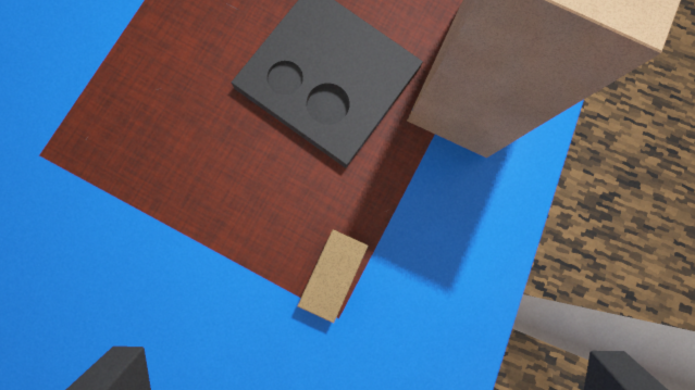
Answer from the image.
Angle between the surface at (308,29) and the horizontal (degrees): 0
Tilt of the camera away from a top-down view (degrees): 9
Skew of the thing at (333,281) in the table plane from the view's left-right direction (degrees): 66
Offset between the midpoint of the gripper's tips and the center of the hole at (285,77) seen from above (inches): 8
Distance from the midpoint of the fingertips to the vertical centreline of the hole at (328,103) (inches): 7
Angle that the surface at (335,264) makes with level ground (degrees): 0
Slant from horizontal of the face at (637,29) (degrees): 0
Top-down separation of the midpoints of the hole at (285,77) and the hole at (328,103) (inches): 2
